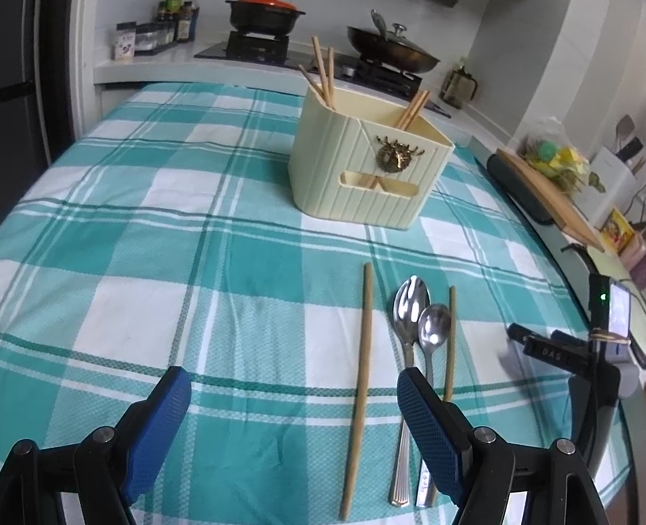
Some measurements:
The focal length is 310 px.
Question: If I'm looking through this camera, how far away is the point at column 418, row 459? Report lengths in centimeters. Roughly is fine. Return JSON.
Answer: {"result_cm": 18}

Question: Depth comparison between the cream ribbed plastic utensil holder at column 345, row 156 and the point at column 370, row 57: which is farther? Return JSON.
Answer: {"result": "point at column 370, row 57"}

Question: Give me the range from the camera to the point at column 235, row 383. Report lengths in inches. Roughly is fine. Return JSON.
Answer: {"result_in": 7}

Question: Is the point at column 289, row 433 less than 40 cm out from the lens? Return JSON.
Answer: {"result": true}

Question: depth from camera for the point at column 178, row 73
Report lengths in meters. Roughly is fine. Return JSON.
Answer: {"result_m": 0.57}

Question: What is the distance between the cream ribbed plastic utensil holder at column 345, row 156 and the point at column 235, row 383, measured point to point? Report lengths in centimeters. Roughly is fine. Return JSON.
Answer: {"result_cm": 22}

